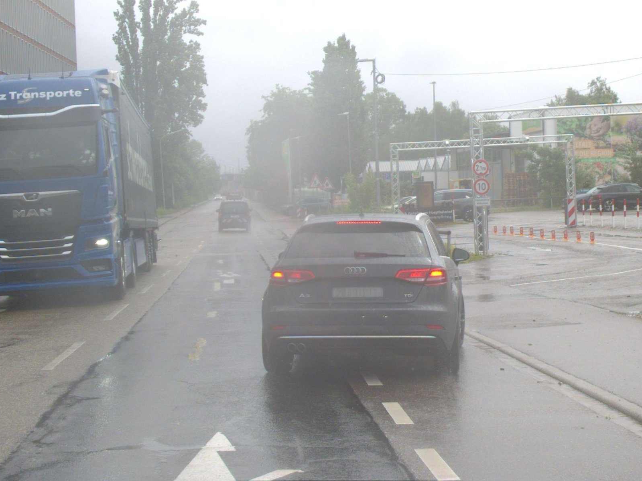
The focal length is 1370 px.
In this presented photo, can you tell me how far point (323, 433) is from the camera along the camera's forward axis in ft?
36.9

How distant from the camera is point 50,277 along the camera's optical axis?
22571 mm

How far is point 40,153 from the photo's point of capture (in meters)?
22.5

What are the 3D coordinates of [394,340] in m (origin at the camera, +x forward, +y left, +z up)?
(11.16, -0.60, -0.81)

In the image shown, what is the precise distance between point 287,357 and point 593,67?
512 centimetres

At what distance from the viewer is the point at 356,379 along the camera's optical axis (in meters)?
11.3

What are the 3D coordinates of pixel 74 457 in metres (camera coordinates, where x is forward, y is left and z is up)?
(8.36, 1.49, -1.31)

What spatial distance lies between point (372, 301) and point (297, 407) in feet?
3.50

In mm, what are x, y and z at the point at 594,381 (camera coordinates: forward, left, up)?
(11317, -2258, -1157)

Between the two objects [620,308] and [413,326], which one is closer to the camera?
[413,326]

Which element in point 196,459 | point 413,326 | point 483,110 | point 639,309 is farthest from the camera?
point 483,110

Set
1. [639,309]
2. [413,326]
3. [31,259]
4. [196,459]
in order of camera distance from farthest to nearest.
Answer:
[31,259] → [639,309] → [413,326] → [196,459]

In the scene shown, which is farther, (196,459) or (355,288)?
(355,288)

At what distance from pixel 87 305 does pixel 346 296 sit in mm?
11574

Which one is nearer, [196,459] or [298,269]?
[196,459]

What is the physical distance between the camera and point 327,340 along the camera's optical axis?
11.3m

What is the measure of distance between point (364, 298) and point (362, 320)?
18cm

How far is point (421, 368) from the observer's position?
11307 mm

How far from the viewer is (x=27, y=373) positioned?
13.0 meters

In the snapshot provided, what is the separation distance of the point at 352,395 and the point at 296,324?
2.44 feet

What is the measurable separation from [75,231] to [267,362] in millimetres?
11820

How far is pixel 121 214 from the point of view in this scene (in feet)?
74.6

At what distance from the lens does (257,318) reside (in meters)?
11.3
